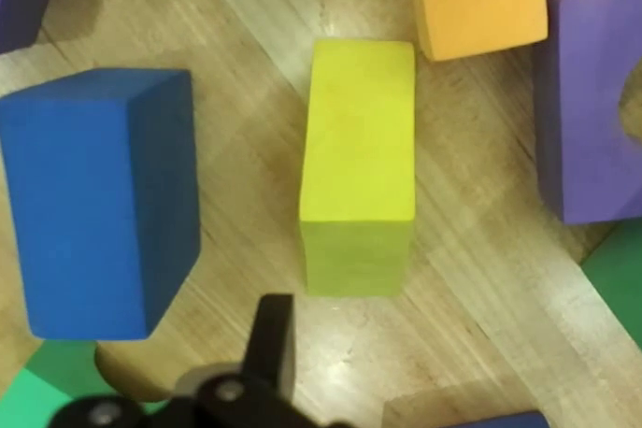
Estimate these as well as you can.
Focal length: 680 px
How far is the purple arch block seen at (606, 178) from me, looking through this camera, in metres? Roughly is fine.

0.23 m

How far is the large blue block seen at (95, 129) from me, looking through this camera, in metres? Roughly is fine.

0.19 m

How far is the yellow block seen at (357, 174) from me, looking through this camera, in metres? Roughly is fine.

0.23 m

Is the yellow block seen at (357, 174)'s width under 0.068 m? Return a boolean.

True

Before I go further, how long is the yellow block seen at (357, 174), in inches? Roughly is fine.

4 in

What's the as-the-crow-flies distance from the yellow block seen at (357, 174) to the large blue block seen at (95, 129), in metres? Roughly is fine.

0.08 m

